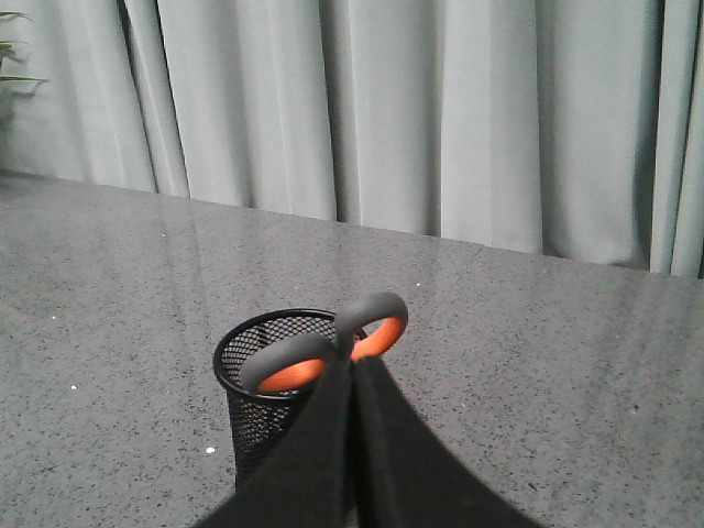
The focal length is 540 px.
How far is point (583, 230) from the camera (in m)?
0.664
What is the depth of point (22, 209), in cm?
83.7
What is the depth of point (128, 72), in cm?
84.0
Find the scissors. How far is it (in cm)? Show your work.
Pixel: (292, 362)
Endpoints: (243, 387), (406, 308)
Apparent span = √((406 − 243)² + (387 − 308)²) = 181 px
True span ≈ 7.3 cm
Distance from the camera = focal length × true span / apparent span = 540 × 7.3 / 181 = 21.8 cm
